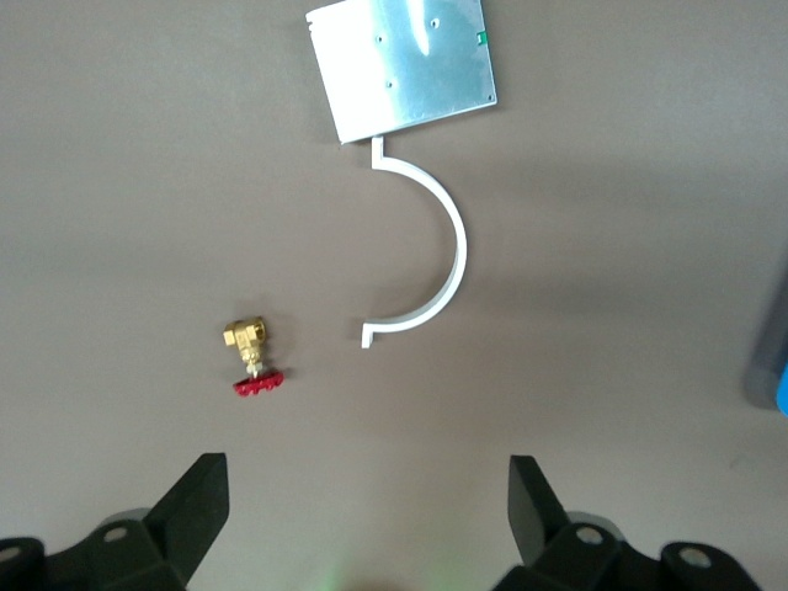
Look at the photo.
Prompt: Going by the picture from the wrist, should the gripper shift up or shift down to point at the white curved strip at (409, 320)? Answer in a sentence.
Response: Go up to aim at the white curved strip at (409, 320).

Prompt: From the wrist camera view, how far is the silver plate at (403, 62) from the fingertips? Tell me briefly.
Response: My estimate: 32.2 cm.

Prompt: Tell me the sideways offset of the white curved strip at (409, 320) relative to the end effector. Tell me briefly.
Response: Should be 2.1 cm to the right.

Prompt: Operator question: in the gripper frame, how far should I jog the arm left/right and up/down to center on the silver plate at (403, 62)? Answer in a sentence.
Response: To line the gripper up with the silver plate at (403, 62) in its own frame, it should move 1.4 cm to the right and 22.9 cm up.

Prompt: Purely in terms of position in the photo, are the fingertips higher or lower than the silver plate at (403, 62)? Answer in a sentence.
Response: In the photo, the fingertips appear lower than the silver plate at (403, 62).

